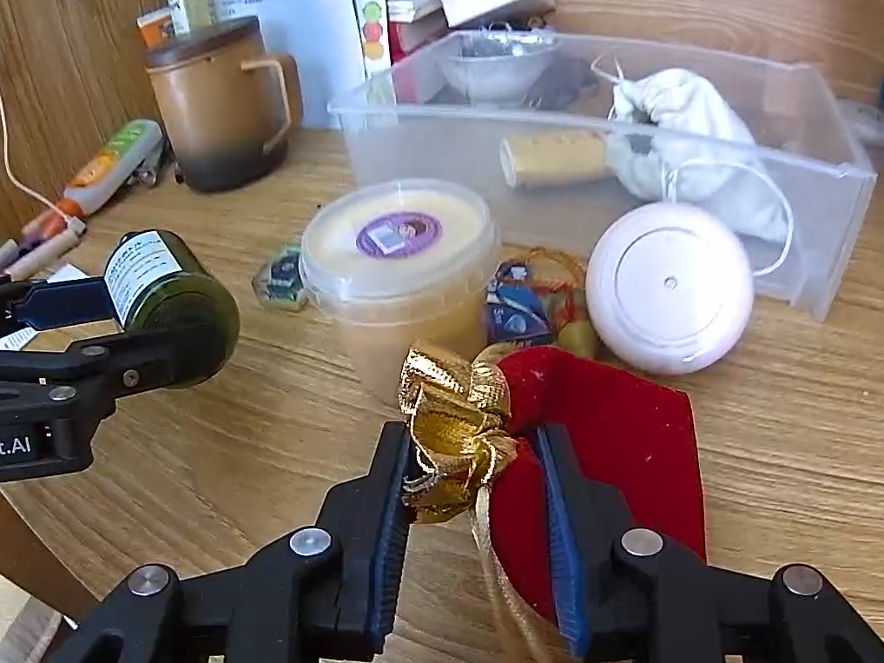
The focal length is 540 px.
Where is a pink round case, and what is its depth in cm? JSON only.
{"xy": [669, 288], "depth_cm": 17.6}
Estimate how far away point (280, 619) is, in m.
0.059
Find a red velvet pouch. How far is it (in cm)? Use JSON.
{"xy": [617, 427], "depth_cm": 13.2}
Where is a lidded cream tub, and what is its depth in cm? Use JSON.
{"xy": [400, 245], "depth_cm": 17.4}
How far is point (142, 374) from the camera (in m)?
0.131
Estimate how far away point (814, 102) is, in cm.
25.4
